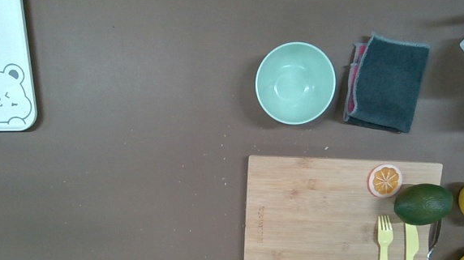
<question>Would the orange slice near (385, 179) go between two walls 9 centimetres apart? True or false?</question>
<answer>True.</answer>
